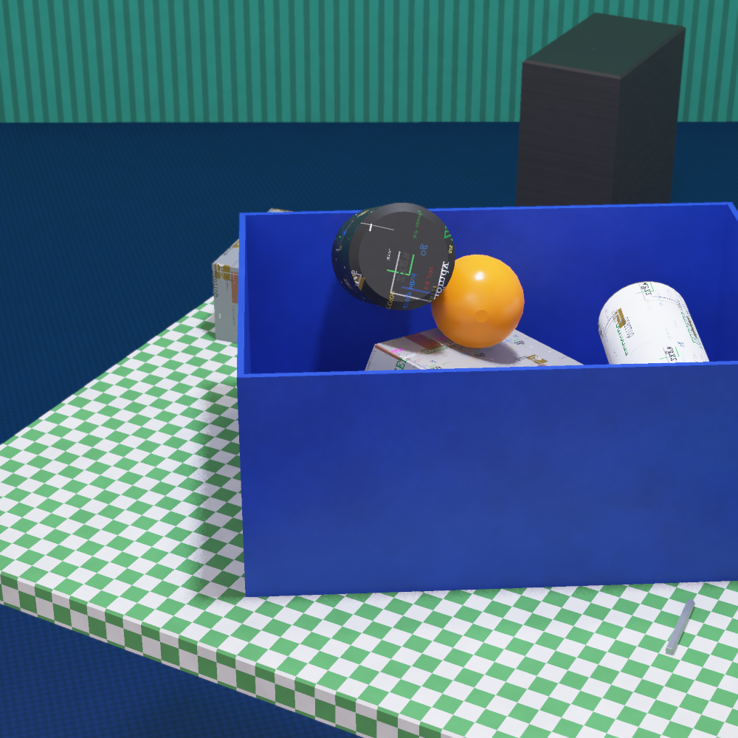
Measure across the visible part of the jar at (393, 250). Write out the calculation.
Actual span ≈ 7.1 cm
Endpoints: (393, 204), (393, 309)
Span in pixels = 309 − 204 = 105 px
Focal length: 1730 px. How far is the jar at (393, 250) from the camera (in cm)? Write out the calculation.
Distance = focal length × actual span ÷ span in pixels = 1730 × 7.1 ÷ 105 = 117.0 cm
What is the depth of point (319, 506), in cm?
114.3
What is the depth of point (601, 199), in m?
2.76
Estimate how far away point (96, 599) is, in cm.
117.2
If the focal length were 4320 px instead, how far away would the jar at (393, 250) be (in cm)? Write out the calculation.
Distance = focal length × actual span ÷ span in pixels = 4320 × 7.1 ÷ 105 = 292.1 cm
